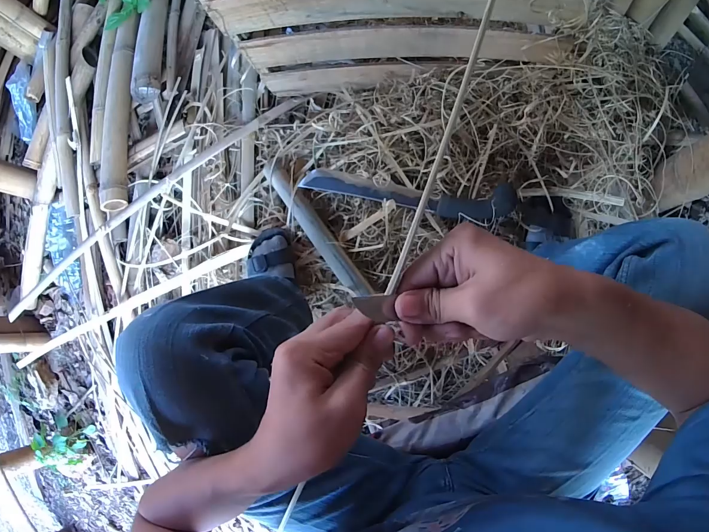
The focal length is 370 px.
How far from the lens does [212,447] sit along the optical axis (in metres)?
0.279

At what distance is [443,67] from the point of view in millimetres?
605

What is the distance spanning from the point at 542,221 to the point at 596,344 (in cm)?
47.4

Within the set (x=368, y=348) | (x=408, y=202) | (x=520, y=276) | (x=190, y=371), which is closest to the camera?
(x=520, y=276)

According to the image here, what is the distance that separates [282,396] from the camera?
0.204 metres

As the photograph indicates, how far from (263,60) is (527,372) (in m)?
0.696

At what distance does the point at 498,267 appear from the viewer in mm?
198

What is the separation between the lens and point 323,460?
19.4 centimetres

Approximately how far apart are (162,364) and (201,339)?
0.148ft

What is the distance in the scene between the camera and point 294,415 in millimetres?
196

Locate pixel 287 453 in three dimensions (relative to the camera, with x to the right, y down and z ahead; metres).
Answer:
(-0.037, 0.110, 0.192)

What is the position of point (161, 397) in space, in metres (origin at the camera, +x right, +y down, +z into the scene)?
(-0.153, 0.109, 0.254)

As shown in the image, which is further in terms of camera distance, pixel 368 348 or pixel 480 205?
pixel 480 205

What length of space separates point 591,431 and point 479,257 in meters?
0.271

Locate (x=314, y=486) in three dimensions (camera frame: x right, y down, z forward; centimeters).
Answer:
(-3.8, 22.8, 32.7)

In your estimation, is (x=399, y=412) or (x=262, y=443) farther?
(x=399, y=412)

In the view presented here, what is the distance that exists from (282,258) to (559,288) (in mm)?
572

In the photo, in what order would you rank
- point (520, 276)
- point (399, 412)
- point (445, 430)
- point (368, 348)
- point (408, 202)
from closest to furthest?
1. point (520, 276)
2. point (368, 348)
3. point (445, 430)
4. point (399, 412)
5. point (408, 202)

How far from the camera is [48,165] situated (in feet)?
2.547

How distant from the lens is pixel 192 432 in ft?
0.878

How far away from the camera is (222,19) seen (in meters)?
0.448

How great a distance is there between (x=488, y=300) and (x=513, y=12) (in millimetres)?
471

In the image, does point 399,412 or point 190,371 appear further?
point 399,412
